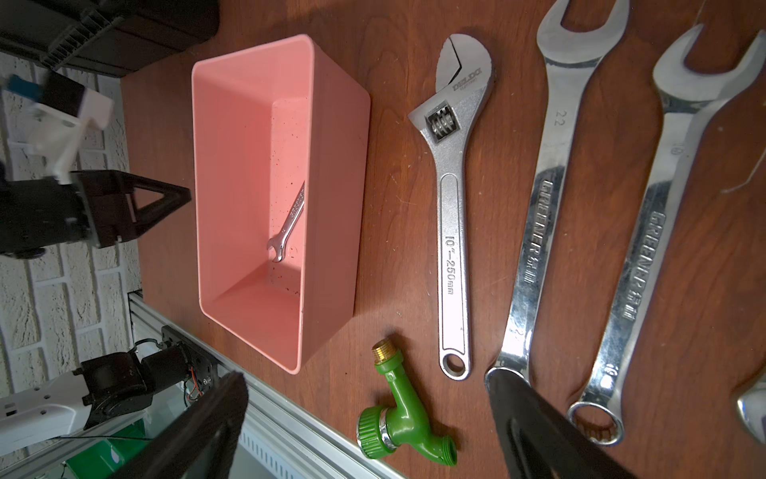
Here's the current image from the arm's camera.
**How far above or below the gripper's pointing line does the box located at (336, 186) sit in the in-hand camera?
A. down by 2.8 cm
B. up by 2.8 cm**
B. up by 2.8 cm

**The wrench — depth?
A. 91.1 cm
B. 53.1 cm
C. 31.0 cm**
C. 31.0 cm

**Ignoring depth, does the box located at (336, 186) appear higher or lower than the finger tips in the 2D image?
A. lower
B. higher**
B. higher

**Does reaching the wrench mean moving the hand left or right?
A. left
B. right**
A. left

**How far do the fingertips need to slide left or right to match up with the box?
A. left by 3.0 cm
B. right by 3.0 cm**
A. left by 3.0 cm

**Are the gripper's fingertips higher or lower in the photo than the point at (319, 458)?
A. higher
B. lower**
A. higher

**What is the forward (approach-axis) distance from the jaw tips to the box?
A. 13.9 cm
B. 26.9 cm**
A. 13.9 cm

